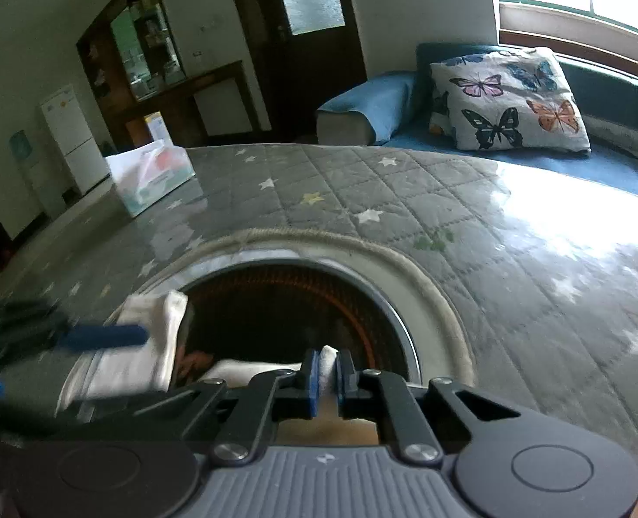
Give an estimate of the distance between point (251, 129) and point (491, 442). (Unit: cm)
Approximately 271.8 cm

Looking at this photo, would you say point (251, 129) is nearer to the camera than point (491, 442)? Return a boolean.
False

depth of point (311, 269)
(Unit: cm)
Approximately 25.5 cm

I want to know how far point (166, 247) is from the camera. (Unit: cm)
Approximately 34.3 cm

How far apart are point (166, 247) and point (150, 145) in real space, point to point? (Unit: cm)
Approximately 26.3 cm

Which is the more faraway one, point (96, 232) or point (440, 87)?
Point (440, 87)

